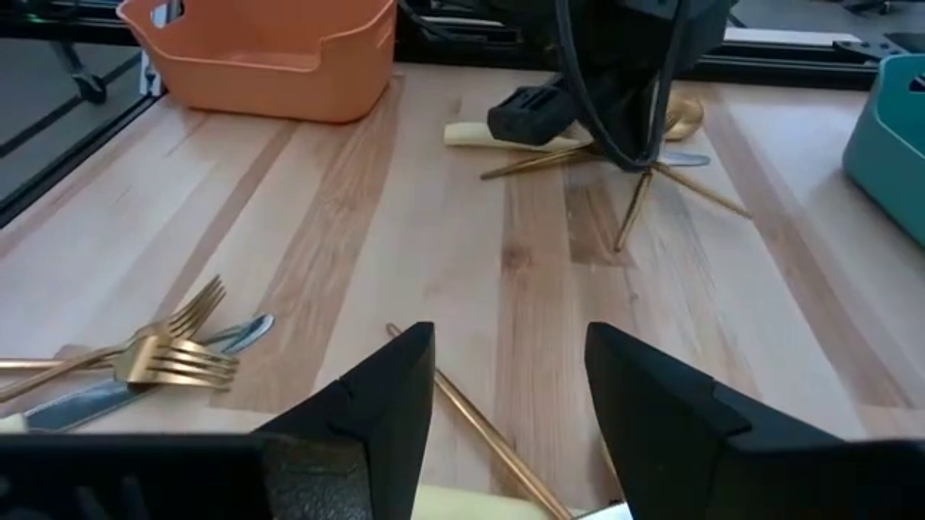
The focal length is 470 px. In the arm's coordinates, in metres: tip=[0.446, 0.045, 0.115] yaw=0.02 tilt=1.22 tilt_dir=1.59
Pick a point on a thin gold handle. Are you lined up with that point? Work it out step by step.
Thin gold handle: pixel (477, 419)
Going straight down, the gripper lands: below the picture
Gap right in the picture ≈ -0.005 m
Gap up in the picture ≈ 0.044 m
Picture right, in the arm's axes = (cos(yaw), sin(yaw)) = (cos(0.02), sin(0.02)) = (1.000, 0.020)
Picture up, in the arm's axes = (-sin(yaw), cos(yaw)) = (-0.020, 1.000)
Move = gap right × picture right + gap up × picture up = -0.005 × (1.000, 0.020) + 0.044 × (-0.020, 1.000) = (-0.006, 0.044) m
Target = tip + move = (0.446, 0.045) + (-0.006, 0.044) = (0.440, 0.089) m
Length of the move = √((-0.006)² + 0.044²) = 0.044 m
Lined up (within 0.02 m)? 0.044 ≥ 0.02, so no
